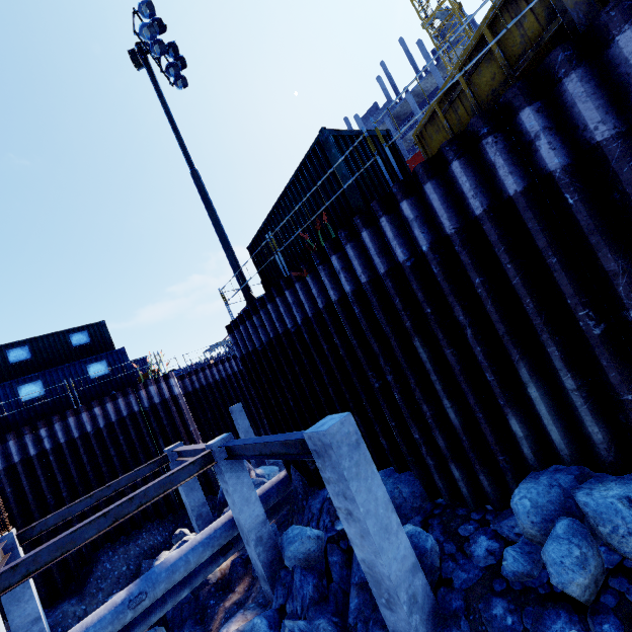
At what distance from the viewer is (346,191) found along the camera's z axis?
7.62 metres

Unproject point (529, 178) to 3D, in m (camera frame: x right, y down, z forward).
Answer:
(2.90, -1.87, 4.38)

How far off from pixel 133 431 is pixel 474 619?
15.8 metres

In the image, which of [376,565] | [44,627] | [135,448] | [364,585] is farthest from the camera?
[135,448]

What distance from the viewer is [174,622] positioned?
1027 cm

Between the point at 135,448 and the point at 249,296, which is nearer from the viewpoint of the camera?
the point at 249,296

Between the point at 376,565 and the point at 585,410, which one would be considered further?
the point at 376,565

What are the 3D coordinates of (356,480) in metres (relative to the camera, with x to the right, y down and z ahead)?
(0.60, 2.46, 4.89)

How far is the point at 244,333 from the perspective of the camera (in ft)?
35.4

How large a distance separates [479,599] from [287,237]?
30.3ft

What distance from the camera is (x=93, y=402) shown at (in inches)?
602

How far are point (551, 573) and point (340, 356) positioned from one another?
5.07 meters

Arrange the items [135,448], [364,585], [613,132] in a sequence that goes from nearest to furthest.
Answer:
[613,132]
[364,585]
[135,448]

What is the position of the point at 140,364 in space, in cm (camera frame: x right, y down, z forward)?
(-2006, 544, 3708)

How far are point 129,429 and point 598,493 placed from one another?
17460 mm

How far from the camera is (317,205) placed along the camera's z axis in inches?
340

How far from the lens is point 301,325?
8.53 metres

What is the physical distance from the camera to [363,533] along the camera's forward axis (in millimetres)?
4861

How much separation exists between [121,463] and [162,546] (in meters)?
4.10

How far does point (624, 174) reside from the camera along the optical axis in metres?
3.65

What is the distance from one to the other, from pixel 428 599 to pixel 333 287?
5.67 m

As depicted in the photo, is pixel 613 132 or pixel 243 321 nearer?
pixel 613 132

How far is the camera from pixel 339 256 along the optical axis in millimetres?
7059
